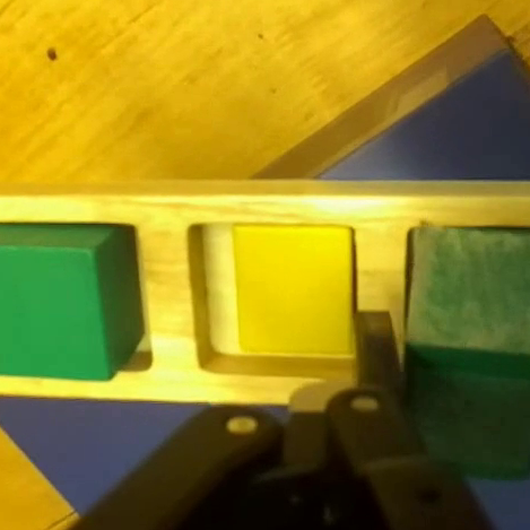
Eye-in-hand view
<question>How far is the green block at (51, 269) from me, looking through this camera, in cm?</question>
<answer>~17.8 cm</answer>
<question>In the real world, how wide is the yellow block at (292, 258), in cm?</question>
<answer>~2.7 cm</answer>
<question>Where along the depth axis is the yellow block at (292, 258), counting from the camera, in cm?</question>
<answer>~18.4 cm</answer>
